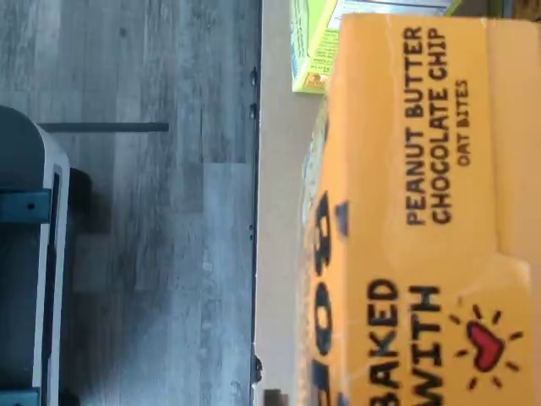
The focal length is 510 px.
From point (24,332) to the shelf board near (279,212) it is 49.8 centimeters.
The nearer to the camera, of the shelf board near (279,212) and the orange box near (423,212), is the orange box.
Point (240,251) appears at a camera distance of 97.1 centimeters.
Behind point (505,157), at a greater camera distance, sits point (262,101), by 15.7 centimeters.
Looking through the camera, point (327,351) is about 12.2 centimeters away.
Of point (164,244) and point (24,332), the one with the larger depth is point (164,244).
The distance between the lens and point (153,329) is 94.3 centimeters.
